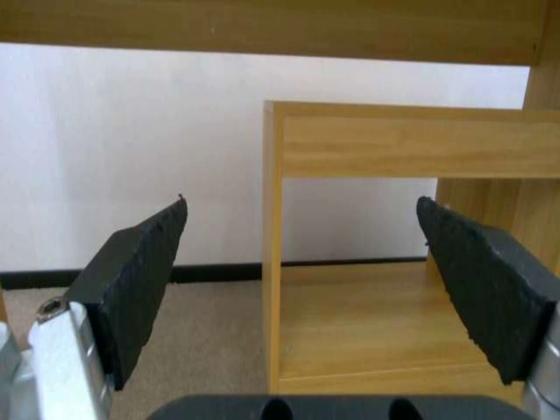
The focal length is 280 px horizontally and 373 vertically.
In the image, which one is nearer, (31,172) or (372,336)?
(372,336)

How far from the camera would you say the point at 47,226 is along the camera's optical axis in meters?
0.882

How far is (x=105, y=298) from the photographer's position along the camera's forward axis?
0.071 m

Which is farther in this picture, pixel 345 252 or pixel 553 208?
pixel 345 252

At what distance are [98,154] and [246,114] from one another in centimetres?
45.6

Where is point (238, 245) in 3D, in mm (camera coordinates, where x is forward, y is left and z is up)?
(951, 139, -92)

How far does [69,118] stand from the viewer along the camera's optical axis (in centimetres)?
81.9

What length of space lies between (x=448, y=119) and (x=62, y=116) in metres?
0.980

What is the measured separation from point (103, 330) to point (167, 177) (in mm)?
870

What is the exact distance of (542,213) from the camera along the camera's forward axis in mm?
541

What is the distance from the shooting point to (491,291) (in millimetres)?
85

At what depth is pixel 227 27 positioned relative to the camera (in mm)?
568

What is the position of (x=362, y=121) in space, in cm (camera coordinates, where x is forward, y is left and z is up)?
(42.8, -12.6, 10.1)

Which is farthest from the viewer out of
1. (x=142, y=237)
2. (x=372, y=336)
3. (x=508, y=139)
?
(x=372, y=336)

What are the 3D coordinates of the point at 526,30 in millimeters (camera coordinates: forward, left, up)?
(610, -542, 295)

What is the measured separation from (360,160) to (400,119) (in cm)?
7.6

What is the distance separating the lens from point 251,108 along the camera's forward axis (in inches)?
33.80

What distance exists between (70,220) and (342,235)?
0.892m

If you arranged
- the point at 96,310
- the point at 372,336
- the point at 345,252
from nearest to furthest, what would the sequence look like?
the point at 96,310
the point at 372,336
the point at 345,252

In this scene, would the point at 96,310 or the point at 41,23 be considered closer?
the point at 96,310

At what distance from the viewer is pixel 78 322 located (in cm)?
6.7

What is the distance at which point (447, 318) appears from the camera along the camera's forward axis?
0.658 metres

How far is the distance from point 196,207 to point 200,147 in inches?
5.76
